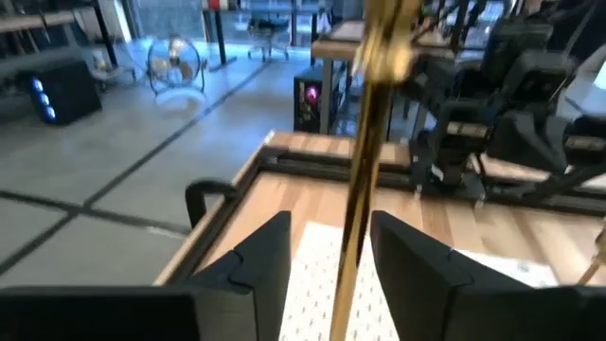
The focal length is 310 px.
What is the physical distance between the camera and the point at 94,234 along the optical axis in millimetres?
1698

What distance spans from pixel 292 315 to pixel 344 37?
7.050 feet

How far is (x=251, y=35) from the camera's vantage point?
17.148 feet

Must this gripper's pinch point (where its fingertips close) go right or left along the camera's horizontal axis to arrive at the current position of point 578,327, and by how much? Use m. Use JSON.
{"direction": "right", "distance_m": 0.022}

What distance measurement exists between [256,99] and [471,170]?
3.252 metres

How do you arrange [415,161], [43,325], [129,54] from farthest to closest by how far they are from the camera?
[129,54] → [415,161] → [43,325]

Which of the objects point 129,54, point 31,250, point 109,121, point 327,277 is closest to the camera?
point 327,277

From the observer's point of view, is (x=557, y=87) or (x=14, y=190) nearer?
(x=557, y=87)

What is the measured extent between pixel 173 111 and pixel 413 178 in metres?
3.242

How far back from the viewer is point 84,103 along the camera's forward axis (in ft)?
10.171

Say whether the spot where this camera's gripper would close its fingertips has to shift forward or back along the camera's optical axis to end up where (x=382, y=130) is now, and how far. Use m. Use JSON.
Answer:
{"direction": "back", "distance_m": 0.039}

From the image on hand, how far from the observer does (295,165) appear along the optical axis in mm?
636

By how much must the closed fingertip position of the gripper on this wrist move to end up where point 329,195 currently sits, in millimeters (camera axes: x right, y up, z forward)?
(36, -22, 467)

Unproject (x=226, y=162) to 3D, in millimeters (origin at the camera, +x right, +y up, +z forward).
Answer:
(-609, 88, 2380)

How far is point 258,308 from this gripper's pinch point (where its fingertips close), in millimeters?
52

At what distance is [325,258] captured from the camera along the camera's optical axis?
28.1 cm

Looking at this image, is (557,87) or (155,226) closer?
(557,87)

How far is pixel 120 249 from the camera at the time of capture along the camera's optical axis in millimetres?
1601

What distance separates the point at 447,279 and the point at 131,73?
490.1cm

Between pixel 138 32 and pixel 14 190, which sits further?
pixel 138 32

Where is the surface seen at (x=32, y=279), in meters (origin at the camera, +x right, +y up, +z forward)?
(-1.292, -0.503, 1.437)

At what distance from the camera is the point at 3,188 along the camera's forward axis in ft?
6.793

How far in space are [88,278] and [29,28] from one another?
2859 millimetres

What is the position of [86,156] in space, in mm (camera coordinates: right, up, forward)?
(-1763, 137, 2447)

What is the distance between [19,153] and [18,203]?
0.839m

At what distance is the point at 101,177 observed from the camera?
219.0 cm

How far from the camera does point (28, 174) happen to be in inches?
87.51
